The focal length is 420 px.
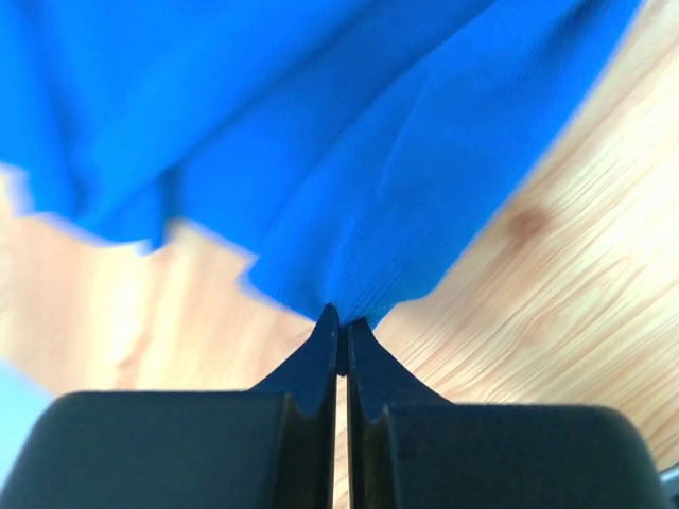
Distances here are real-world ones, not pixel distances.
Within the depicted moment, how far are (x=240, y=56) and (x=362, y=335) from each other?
0.109m

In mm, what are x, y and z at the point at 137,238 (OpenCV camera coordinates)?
(-106, -10, 208)

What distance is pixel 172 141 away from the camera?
0.558 feet

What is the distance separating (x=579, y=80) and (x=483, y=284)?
0.257 feet

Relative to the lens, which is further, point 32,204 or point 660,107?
point 32,204

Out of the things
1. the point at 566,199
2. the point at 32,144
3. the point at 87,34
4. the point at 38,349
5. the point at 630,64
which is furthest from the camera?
the point at 38,349

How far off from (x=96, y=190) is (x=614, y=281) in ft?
0.731

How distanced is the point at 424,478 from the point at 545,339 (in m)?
0.158

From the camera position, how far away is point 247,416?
0.104 ft

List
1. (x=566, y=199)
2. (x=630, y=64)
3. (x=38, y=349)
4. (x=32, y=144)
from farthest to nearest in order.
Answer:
(x=38, y=349), (x=32, y=144), (x=566, y=199), (x=630, y=64)

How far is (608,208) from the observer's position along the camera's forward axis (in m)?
0.136

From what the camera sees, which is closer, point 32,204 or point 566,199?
point 566,199

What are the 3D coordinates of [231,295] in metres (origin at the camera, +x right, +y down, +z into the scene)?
(-0.060, 0.020, 0.217)

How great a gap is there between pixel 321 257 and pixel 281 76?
0.230ft

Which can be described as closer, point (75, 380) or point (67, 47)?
point (67, 47)

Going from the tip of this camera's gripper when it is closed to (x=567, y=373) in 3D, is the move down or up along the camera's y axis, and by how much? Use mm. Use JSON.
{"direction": "down", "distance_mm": 28}

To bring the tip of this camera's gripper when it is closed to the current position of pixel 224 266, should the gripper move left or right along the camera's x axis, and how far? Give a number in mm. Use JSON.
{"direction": "left", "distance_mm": 61}

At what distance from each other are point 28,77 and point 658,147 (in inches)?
9.56

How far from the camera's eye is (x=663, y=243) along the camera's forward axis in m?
0.135

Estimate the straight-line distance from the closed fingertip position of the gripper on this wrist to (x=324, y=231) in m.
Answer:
0.037

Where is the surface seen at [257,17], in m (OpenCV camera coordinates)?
(-0.031, -0.082, 0.141)

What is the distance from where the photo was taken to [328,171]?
0.533 feet

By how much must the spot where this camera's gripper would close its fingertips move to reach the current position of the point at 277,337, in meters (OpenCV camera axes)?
(-0.036, 0.022, 0.071)

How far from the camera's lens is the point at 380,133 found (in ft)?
0.487

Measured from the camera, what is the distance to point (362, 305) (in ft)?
0.433

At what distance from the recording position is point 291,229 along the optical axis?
0.175 m

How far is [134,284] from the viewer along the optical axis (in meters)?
0.241
